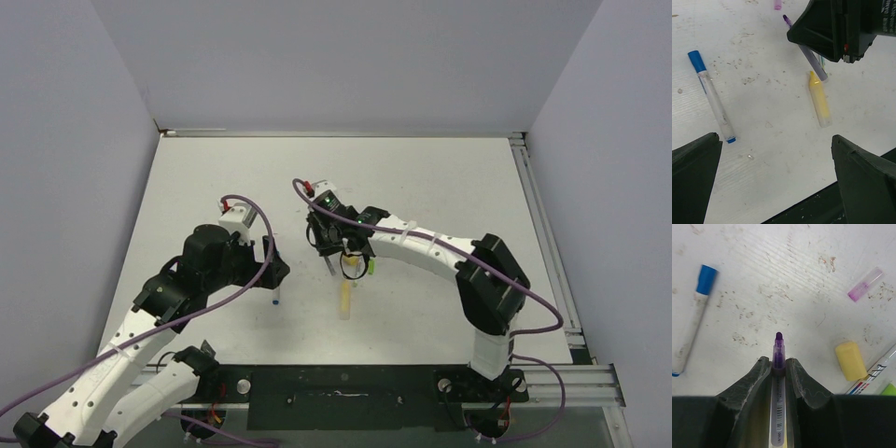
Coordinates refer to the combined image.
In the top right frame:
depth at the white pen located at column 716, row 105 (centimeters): 30.3
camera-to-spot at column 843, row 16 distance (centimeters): 17.2
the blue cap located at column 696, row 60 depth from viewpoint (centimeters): 28.8
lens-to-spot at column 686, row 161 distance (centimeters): 9.6
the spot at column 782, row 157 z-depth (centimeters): 34.3
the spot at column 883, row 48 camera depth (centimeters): 43.5
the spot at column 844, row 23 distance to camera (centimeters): 17.5
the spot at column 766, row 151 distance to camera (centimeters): 33.4
